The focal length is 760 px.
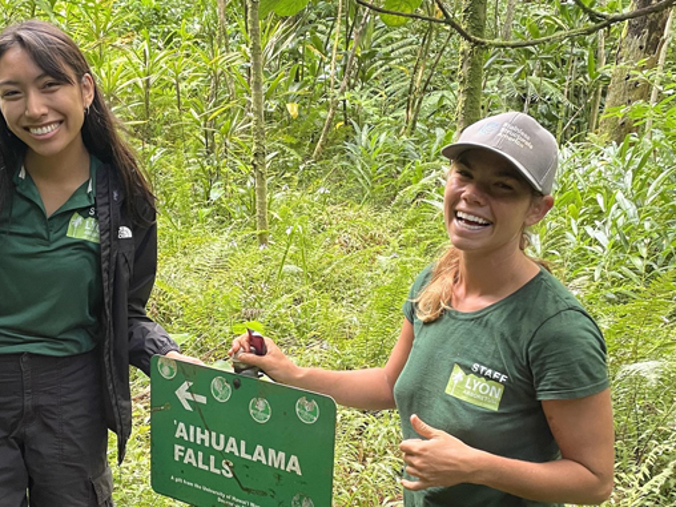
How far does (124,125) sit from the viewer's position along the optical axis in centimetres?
202

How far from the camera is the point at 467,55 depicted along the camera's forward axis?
2987mm

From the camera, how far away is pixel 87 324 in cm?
185

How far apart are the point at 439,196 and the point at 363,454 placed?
2.46 metres

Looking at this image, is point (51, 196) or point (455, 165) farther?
point (51, 196)

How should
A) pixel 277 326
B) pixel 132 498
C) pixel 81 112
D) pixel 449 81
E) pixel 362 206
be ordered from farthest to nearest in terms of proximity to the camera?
pixel 449 81 → pixel 362 206 → pixel 277 326 → pixel 132 498 → pixel 81 112

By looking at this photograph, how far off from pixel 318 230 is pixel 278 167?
1519 millimetres

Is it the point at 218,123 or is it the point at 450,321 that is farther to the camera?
the point at 218,123

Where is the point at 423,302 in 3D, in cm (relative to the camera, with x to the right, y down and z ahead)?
(18, 10, 159)

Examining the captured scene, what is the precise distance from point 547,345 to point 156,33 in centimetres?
826

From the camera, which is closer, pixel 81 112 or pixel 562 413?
pixel 562 413

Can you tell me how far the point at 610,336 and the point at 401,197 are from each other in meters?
2.75

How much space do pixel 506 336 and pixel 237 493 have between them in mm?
642

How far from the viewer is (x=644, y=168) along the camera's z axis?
494cm

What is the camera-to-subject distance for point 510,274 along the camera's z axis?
1451mm

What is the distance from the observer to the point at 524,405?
136cm

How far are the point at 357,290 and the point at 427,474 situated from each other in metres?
3.06

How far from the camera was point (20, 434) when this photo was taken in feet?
5.94

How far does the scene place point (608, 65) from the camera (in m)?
6.83

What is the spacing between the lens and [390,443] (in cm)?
304

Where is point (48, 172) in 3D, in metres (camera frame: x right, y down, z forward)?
(-0.72, -0.20, 1.87)

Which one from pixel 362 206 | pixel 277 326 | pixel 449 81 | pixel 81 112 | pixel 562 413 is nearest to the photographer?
pixel 562 413

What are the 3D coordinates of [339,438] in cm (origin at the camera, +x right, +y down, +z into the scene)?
(1, 73, 301)
